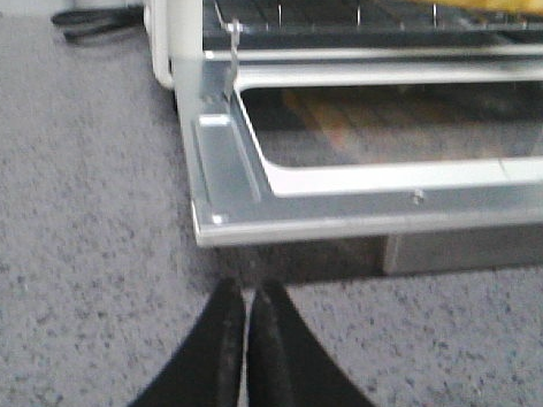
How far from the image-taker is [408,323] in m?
0.203

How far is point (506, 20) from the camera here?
13.87 inches

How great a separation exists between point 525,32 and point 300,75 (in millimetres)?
152

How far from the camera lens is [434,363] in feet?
0.621

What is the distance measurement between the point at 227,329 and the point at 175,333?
0.367 ft

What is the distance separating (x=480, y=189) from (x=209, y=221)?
10.4 cm

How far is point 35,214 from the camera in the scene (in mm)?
253

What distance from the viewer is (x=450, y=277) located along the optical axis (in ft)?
0.730

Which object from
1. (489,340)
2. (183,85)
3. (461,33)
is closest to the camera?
(489,340)

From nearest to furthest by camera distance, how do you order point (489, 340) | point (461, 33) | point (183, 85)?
point (489, 340), point (183, 85), point (461, 33)

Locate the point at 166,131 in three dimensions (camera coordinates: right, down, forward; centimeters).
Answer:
(-6.1, -4.2, 32.5)

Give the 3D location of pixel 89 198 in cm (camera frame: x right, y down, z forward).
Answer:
(-8.6, -0.2, 26.5)

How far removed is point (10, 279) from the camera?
8.58 inches

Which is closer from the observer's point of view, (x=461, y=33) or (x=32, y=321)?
(x=32, y=321)

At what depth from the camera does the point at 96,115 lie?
1.123ft

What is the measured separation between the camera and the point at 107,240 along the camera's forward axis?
0.239m

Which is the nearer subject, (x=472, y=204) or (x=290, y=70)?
(x=472, y=204)

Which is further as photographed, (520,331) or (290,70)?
(290,70)

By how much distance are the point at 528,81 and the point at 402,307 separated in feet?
0.708

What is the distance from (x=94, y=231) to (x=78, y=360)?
7.0cm

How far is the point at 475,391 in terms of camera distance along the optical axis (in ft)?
0.596

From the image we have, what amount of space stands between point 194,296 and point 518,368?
110 millimetres

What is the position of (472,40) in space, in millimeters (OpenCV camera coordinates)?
(122, -99, 346)
